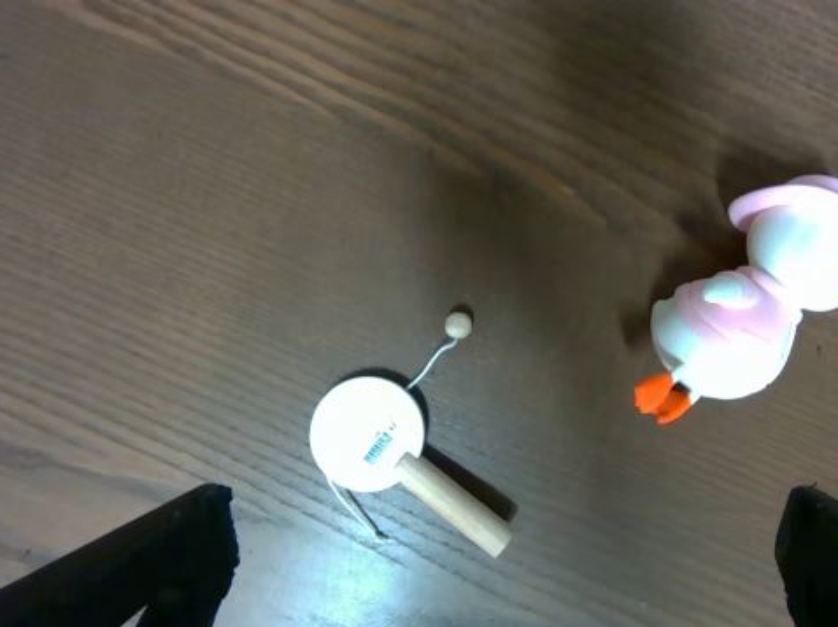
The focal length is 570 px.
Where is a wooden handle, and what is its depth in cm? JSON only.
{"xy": [430, 484], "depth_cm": 24.8}
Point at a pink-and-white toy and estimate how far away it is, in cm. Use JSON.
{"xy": [819, 242], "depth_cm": 22.1}
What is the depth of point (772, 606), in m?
0.268
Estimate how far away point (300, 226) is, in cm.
26.2
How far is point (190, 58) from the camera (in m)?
0.262
